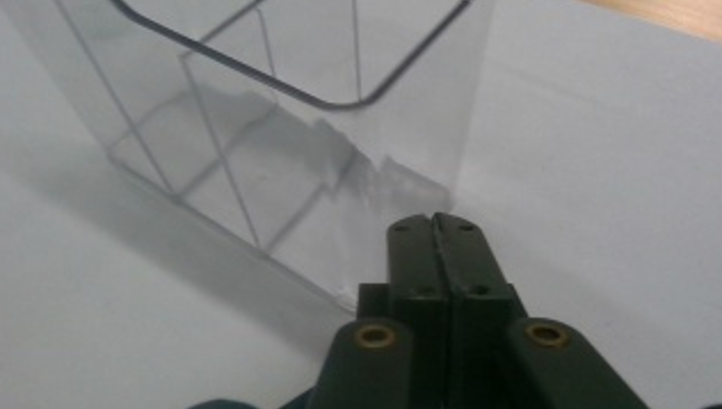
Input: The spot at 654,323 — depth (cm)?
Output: Somewhere near 15 cm.
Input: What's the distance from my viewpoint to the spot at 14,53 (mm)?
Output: 240 mm.
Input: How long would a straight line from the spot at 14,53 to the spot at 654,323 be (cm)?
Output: That's roughly 29 cm.
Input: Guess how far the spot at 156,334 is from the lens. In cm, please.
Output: 15 cm from the camera.
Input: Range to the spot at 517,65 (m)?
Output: Close to 0.22 m.
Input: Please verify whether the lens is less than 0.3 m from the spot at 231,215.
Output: Yes.
